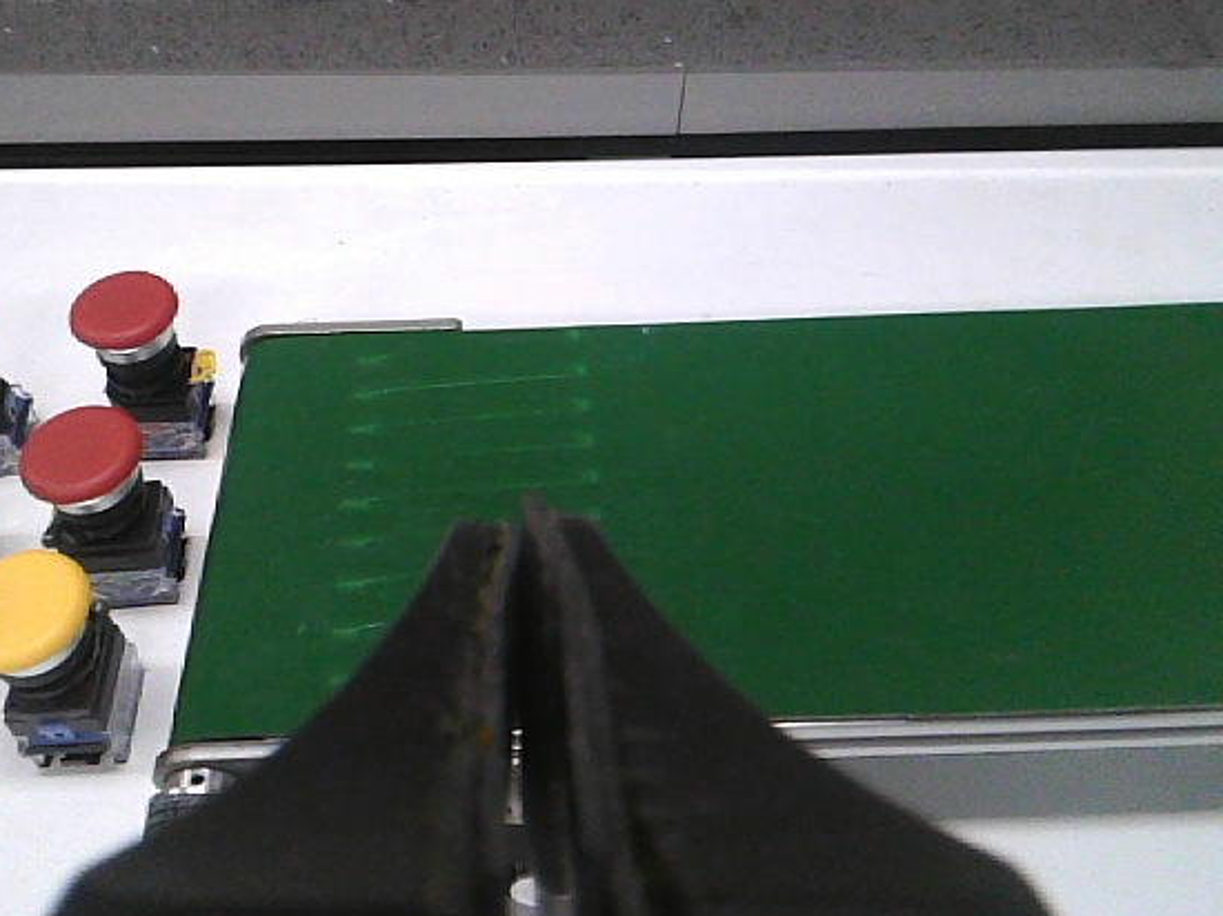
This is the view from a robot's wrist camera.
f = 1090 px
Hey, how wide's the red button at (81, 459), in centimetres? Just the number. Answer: 3.7
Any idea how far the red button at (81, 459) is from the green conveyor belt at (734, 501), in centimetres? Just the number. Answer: 20.6
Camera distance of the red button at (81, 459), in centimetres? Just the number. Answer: 34.7
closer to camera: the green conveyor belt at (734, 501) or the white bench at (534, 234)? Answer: green conveyor belt
